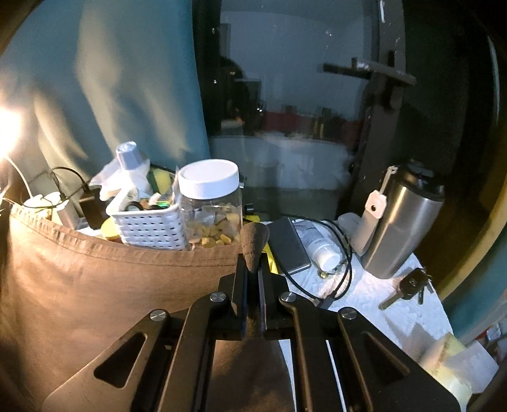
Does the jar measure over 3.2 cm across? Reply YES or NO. YES
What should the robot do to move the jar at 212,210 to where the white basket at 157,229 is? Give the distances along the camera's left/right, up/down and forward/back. 6.6 cm left, 2.1 cm down, 0.5 cm forward
